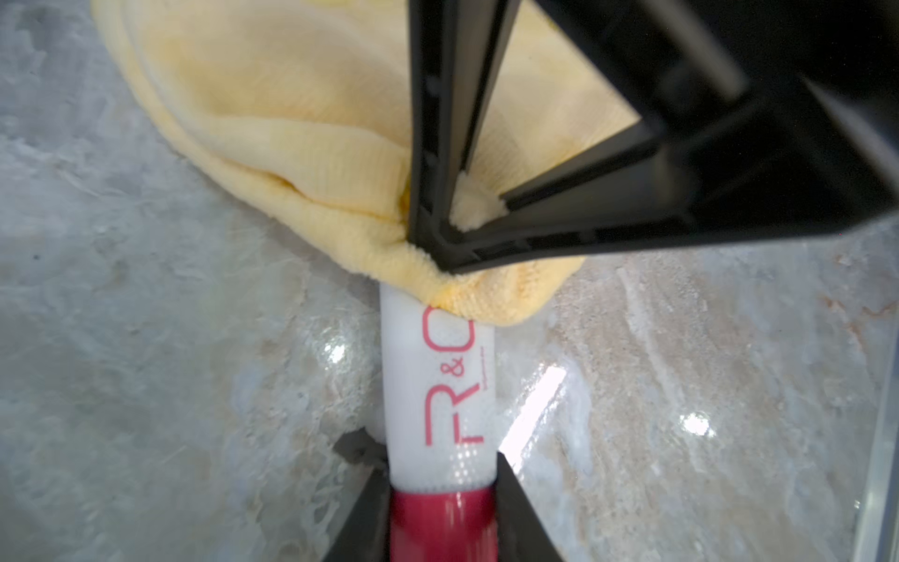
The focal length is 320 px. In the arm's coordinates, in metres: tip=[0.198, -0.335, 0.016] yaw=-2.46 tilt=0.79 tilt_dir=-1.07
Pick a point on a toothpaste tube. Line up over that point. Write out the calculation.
Toothpaste tube: at (438, 389)
Going straight down, the gripper lands at: (444, 460)
Offset right in the image ≈ -0.006 m
Offset up in the image ≈ 0.019 m
Image right, in the arm's axes = (cos(yaw), sin(yaw)) = (cos(-2.46), sin(-2.46)) = (-0.777, -0.630)
Image up, in the arm's axes = (-sin(yaw), cos(yaw)) = (0.630, -0.777)
Move = offset right × image right + offset up × image up = -0.006 × (-0.777, -0.630) + 0.019 × (0.630, -0.777) = (0.017, -0.011) m
Target = tip + move = (0.198, -0.335) + (0.017, -0.011) = (0.215, -0.346) m
Length of the move = √(0.017² + (-0.011)²) = 0.02025 m
Lined up already (within 0.02 m)? 0.02025 ≥ 0.02, so no
